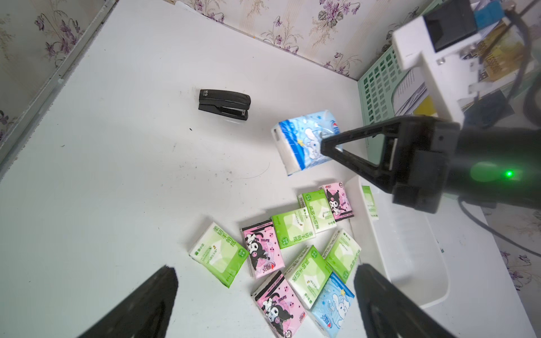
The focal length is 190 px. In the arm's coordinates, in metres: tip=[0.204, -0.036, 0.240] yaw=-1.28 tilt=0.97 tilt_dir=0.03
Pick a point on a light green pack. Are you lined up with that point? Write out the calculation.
Light green pack: pixel (217, 250)
Going straight down, the gripper lands at: (216, 268)
Offset right in the image ≈ -0.002 m
Offset up in the image ≈ 0.022 m
Image right, in the arm's axes = (cos(yaw), sin(yaw)) = (cos(-1.28), sin(-1.28)) = (0.287, -0.958)
Image up, in the arm's axes = (-sin(yaw), cos(yaw)) = (0.958, 0.287)
Move = offset right * image right + offset up * image up = -0.002 * (0.287, -0.958) + 0.022 * (0.958, 0.287) = (0.021, 0.008) m
Goal = tip + move = (0.204, -0.036) + (0.021, 0.008) = (0.225, -0.028) m
Distance to move = sqrt(0.021^2 + 0.008^2) = 0.022 m
Lined up (within 0.02 m)? 0.022 >= 0.02, so no
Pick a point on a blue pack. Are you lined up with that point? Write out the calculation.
Blue pack: pixel (329, 309)
Going straight down, the gripper lands at: (216, 268)
Offset right in the image ≈ 0.182 m
Offset up in the image ≈ -0.054 m
Image right, in the arm's axes = (cos(yaw), sin(yaw)) = (cos(-1.28), sin(-1.28)) = (0.287, -0.958)
Image up, in the arm's axes = (-sin(yaw), cos(yaw)) = (0.958, 0.287)
Move = offset right * image right + offset up * image up = 0.182 * (0.287, -0.958) + (-0.054) * (0.958, 0.287) = (0.001, -0.190) m
Goal = tip + move = (0.204, -0.036) + (0.001, -0.190) = (0.205, -0.226) m
Distance to move = sqrt(0.001^2 + (-0.190)^2) = 0.190 m
Lined up (within 0.02 m)? 0.190 >= 0.02, so no
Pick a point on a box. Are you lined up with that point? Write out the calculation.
Box: pixel (308, 272)
Going straight down, the gripper lands at: (216, 268)
Offset right in the image ≈ 0.149 m
Offset up in the image ≈ -0.006 m
Image right, in the arm's axes = (cos(yaw), sin(yaw)) = (cos(-1.28), sin(-1.28)) = (0.287, -0.958)
Image up, in the arm's axes = (-sin(yaw), cos(yaw)) = (0.958, 0.287)
Move = offset right * image right + offset up * image up = 0.149 * (0.287, -0.958) + (-0.006) * (0.958, 0.287) = (0.037, -0.144) m
Goal = tip + move = (0.204, -0.036) + (0.037, -0.144) = (0.241, -0.180) m
Distance to move = sqrt(0.037^2 + (-0.144)^2) = 0.149 m
Lined up (within 0.02 m)? 0.149 >= 0.02, so no
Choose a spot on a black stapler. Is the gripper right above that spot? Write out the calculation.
Black stapler: pixel (228, 103)
Going straight down, the gripper lands at: (216, 268)
Offset right in the image ≈ -0.009 m (measured parallel to the ground, though from here the point appears right of the landing spot)
Offset up in the image ≈ 0.276 m
Image right, in the arm's axes = (cos(yaw), sin(yaw)) = (cos(-1.28), sin(-1.28)) = (0.287, -0.958)
Image up, in the arm's axes = (-sin(yaw), cos(yaw)) = (0.958, 0.287)
Move = offset right * image right + offset up * image up = -0.009 * (0.287, -0.958) + 0.276 * (0.958, 0.287) = (0.262, 0.088) m
Goal = tip + move = (0.204, -0.036) + (0.262, 0.088) = (0.466, 0.052) m
Distance to move = sqrt(0.262^2 + 0.088^2) = 0.276 m
Lined up (within 0.02 m)? 0.276 >= 0.02, so no
